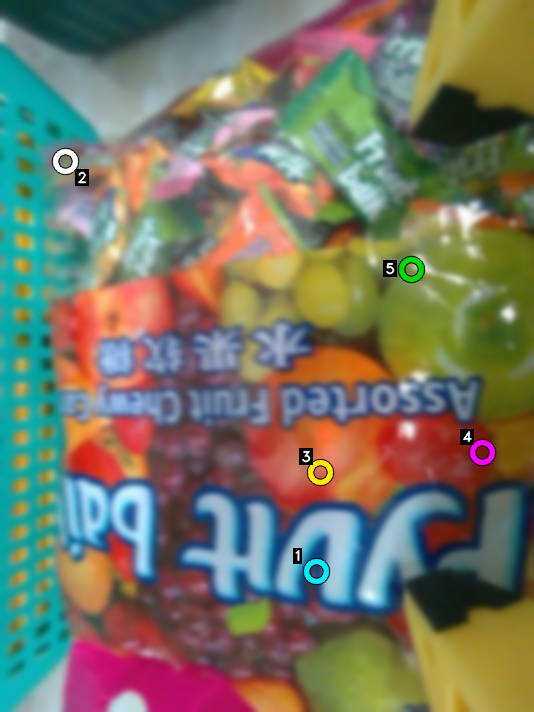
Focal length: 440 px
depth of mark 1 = 4.2 in
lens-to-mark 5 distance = 3.9 in
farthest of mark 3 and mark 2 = Mark 2
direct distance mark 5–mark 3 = 2.0 in
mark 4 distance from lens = 3.7 in
